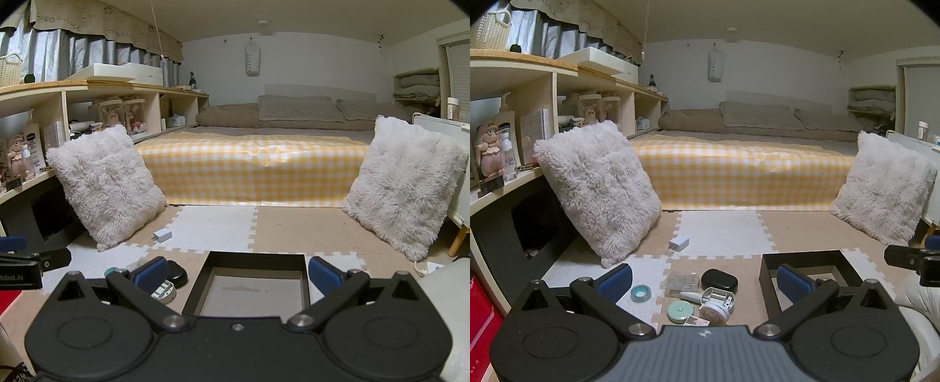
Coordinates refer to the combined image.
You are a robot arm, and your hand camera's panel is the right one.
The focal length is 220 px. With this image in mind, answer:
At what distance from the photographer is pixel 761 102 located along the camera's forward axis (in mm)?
1950

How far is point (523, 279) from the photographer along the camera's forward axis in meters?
0.372

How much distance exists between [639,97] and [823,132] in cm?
159.4

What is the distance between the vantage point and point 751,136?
1682mm

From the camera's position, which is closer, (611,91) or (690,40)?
(611,91)

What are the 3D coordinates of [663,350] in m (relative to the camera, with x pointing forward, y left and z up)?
(0.052, 0.011, -0.038)

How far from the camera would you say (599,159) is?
500 mm

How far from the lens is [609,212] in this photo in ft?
1.660

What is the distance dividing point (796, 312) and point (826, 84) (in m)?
2.569

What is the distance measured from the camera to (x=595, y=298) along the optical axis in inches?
2.98

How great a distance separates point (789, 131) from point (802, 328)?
6.365 ft

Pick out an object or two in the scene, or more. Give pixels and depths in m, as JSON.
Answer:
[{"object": "white charger", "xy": [678, 244], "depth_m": 0.580}, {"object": "black case", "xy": [719, 280], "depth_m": 0.440}]

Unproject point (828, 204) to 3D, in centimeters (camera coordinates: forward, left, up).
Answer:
(80.9, -51.6, 4.1)

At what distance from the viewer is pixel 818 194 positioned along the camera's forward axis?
2.577 ft

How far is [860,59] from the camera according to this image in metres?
1.361

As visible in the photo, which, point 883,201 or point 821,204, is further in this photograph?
point 821,204

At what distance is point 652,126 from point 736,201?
4.036ft
